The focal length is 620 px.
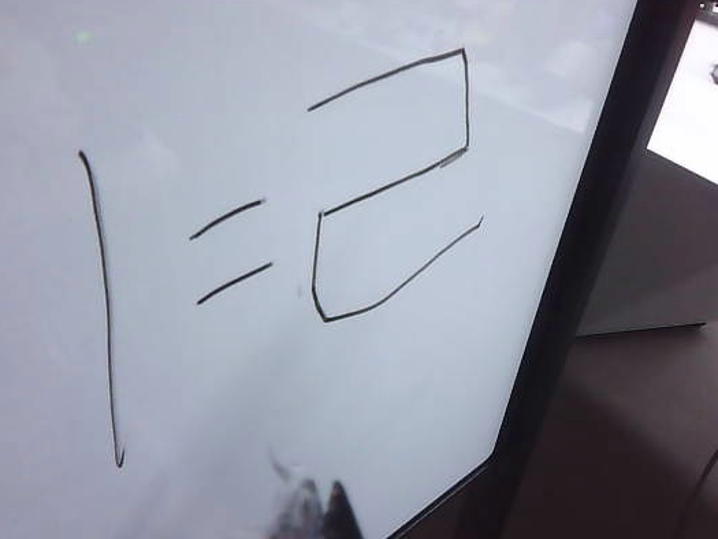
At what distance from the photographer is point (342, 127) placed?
8.61 inches

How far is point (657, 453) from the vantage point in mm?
1347

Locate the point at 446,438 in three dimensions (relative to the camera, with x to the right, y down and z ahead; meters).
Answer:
(0.062, 0.120, 0.441)

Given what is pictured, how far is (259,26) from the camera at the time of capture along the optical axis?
0.179 m

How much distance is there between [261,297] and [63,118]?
3.97 inches

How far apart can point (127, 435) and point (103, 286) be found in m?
0.070

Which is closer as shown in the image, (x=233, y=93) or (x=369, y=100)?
(x=233, y=93)

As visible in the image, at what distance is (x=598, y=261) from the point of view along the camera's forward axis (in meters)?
0.403

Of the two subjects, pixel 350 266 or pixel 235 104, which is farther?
pixel 350 266

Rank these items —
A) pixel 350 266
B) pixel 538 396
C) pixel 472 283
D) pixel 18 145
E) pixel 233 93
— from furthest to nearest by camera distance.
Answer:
pixel 538 396 → pixel 472 283 → pixel 350 266 → pixel 233 93 → pixel 18 145

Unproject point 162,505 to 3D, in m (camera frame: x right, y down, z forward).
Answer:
(-0.083, 0.099, 0.268)

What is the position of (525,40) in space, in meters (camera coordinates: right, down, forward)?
(0.071, -0.098, 0.261)

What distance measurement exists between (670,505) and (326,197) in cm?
130.6

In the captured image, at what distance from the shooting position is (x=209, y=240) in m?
0.208

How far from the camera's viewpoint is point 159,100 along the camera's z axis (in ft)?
0.563

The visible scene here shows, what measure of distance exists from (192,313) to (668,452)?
55.22 inches

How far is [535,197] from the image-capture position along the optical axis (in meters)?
0.339

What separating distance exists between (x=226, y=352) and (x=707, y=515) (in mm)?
1329

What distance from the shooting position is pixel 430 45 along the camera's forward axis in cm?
22.6

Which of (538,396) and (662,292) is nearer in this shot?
(538,396)

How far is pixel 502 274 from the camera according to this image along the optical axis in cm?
36.3

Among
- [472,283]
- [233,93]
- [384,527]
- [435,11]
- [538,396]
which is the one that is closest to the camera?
[233,93]

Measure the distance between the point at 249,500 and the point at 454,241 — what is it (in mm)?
163
